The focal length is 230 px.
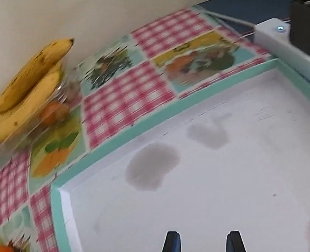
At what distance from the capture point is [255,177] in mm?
187

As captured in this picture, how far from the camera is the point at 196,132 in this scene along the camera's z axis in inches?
9.33

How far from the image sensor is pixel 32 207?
0.277 metres

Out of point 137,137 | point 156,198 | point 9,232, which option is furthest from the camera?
point 9,232

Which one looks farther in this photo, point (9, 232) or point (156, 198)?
point (9, 232)

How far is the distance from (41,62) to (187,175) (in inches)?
11.03

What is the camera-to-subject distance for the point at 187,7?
0.437 meters

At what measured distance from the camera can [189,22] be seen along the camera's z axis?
387 millimetres

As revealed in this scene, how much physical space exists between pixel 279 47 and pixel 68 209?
1.067ft

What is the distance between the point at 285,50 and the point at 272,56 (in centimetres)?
1.9

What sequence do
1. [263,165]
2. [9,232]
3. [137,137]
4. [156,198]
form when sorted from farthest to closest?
1. [9,232]
2. [137,137]
3. [156,198]
4. [263,165]

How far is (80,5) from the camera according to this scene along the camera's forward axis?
1.247 feet

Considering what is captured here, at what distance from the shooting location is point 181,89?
277mm

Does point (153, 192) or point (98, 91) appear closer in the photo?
point (153, 192)

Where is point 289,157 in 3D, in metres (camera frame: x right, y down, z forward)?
(0.124, 0.025, 0.185)

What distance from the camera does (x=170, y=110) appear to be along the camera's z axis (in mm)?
236

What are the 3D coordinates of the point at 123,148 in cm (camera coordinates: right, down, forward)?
(-3.4, 2.3, 24.7)

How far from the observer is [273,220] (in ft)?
0.523

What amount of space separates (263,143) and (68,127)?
0.879ft

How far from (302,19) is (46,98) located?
34.8cm

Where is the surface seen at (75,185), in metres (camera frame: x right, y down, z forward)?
(-0.095, 0.064, 0.253)

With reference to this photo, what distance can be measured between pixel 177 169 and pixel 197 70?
0.457 ft
